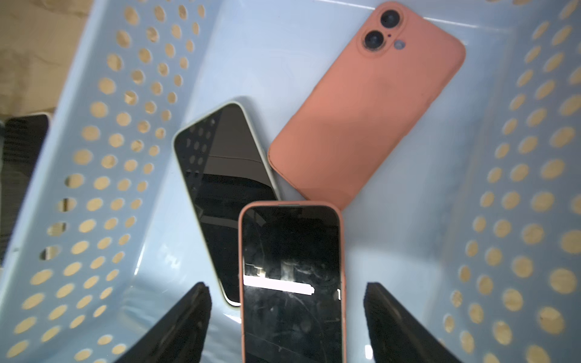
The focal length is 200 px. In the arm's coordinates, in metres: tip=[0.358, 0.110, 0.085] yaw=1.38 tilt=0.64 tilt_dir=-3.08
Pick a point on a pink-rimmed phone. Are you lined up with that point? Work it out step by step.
Pink-rimmed phone: at (290, 276)
Spot straight below the gripper: (301, 267)
Offset right in the image ≈ -0.008 m
Offset up in the image ≈ -0.007 m
Image right, in the arm's axes = (cos(yaw), sin(yaw)) = (cos(1.38), sin(1.38)) = (0.190, 0.982)
Image up, in the arm's axes = (-sin(yaw), cos(yaw)) = (-0.982, 0.190)
Move = offset right · image right + offset up · image up = -0.008 · (0.190, 0.982) + (-0.007) · (-0.982, 0.190) = (0.005, -0.009) m
New position = tip + move = (0.358, 0.110) + (0.005, -0.009) = (0.363, 0.101) m
Distance to move = √(0.005² + (-0.009)²) = 0.010 m
Lined up (within 0.02 m)? 0.010 < 0.02, so yes
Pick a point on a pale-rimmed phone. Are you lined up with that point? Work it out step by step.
Pale-rimmed phone: at (220, 182)
Spot straight below the gripper: (301, 267)
Offset right in the image ≈ -0.069 m
Offset up in the image ≈ 0.059 m
Image right, in the arm's axes = (cos(yaw), sin(yaw)) = (cos(1.38), sin(1.38)) = (0.190, 0.982)
Image up, in the arm's axes = (-sin(yaw), cos(yaw)) = (-0.982, 0.190)
Move = offset right · image right + offset up · image up = -0.069 · (0.190, 0.982) + 0.059 · (-0.982, 0.190) = (-0.071, -0.057) m
New position = tip + move = (0.358, 0.110) + (-0.071, -0.057) = (0.287, 0.053) m
Distance to move = √((-0.071)² + (-0.057)²) = 0.091 m
Lined up (within 0.02 m)? 0.091 ≥ 0.02, so no
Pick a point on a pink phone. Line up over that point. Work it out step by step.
Pink phone: at (364, 116)
Spot straight below the gripper: (301, 267)
Offset right in the image ≈ 0.047 m
Offset up in the image ≈ 0.103 m
Image right, in the arm's axes = (cos(yaw), sin(yaw)) = (cos(1.38), sin(1.38)) = (0.190, 0.982)
Image up, in the arm's axes = (-sin(yaw), cos(yaw)) = (-0.982, 0.190)
Move = offset right · image right + offset up · image up = 0.047 · (0.190, 0.982) + 0.103 · (-0.982, 0.190) = (-0.092, 0.066) m
New position = tip + move = (0.358, 0.110) + (-0.092, 0.066) = (0.266, 0.176) m
Distance to move = √((-0.092)² + 0.066²) = 0.113 m
Lined up already (within 0.02 m)? 0.113 ≥ 0.02, so no
